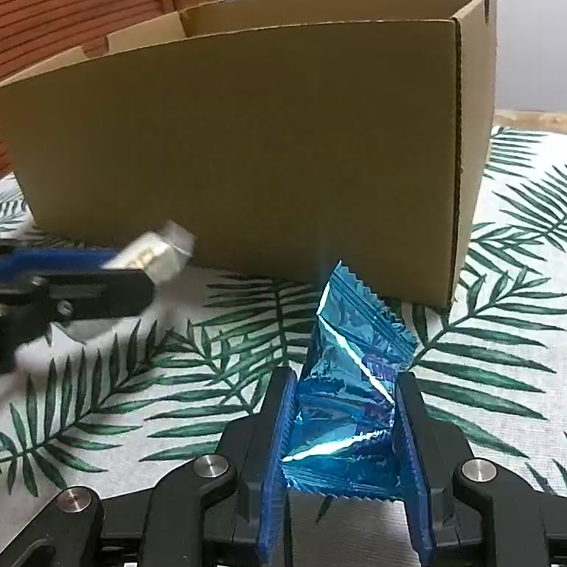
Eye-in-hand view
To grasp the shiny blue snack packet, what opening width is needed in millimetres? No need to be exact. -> approximately 25 mm
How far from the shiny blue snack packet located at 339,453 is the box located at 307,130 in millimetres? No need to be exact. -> approximately 118 mm
